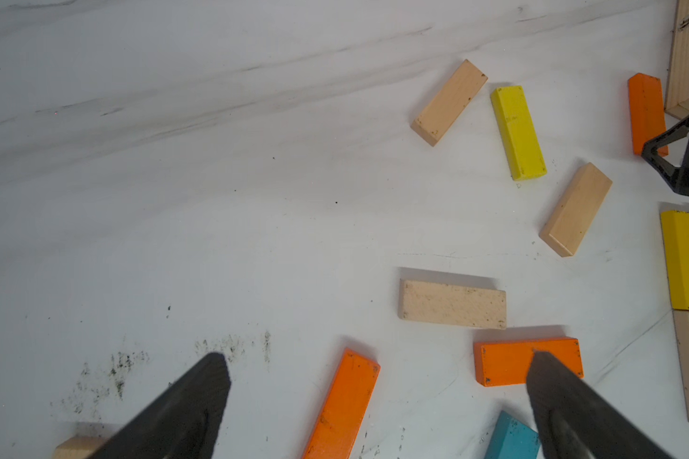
Okay, the orange block @ 325,457 versus the yellow block @ 508,99: which one's closer to the camera?
Options: the yellow block | the orange block
Answer:
the orange block
How long would the broad beige block @ 432,302 be if I held it up to a ruler?
Options: 0.175 m | 0.089 m
Answer:
0.089 m
Can you measure the orange block @ 325,457 to the yellow block @ 508,99?
Options: 1.271 m | 0.504 m | 0.317 m | 0.800 m
Answer:
0.317 m
